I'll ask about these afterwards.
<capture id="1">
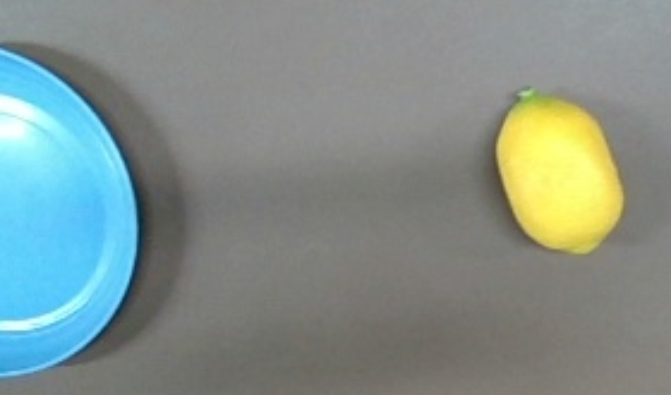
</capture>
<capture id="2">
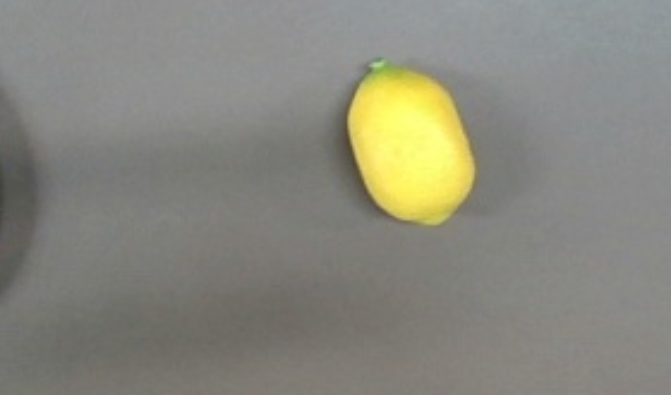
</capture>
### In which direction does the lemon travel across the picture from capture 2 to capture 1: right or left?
right

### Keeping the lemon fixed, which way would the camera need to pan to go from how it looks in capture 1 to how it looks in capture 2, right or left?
right

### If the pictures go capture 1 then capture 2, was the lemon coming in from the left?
no

